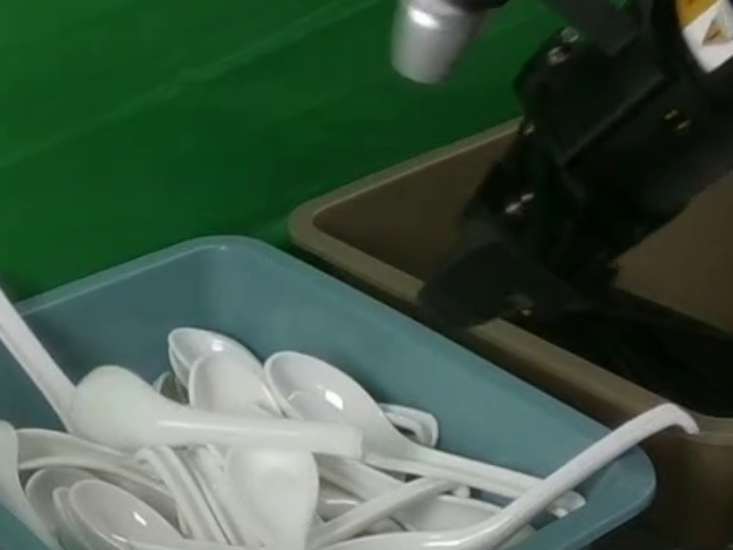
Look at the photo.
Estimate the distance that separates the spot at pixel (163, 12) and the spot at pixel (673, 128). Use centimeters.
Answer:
33.1
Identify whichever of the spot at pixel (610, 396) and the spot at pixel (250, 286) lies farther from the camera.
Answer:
spot at pixel (250, 286)
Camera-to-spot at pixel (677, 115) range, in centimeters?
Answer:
47.4
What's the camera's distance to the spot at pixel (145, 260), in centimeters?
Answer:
76.7
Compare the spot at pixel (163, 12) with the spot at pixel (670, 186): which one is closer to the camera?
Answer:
spot at pixel (670, 186)
